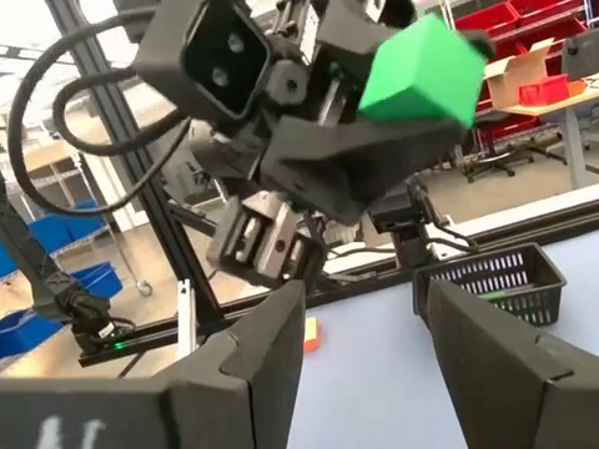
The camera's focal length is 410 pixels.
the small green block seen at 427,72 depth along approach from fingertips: 0.04 meters
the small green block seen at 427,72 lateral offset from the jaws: 0.02 meters to the right
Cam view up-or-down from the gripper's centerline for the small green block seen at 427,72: up
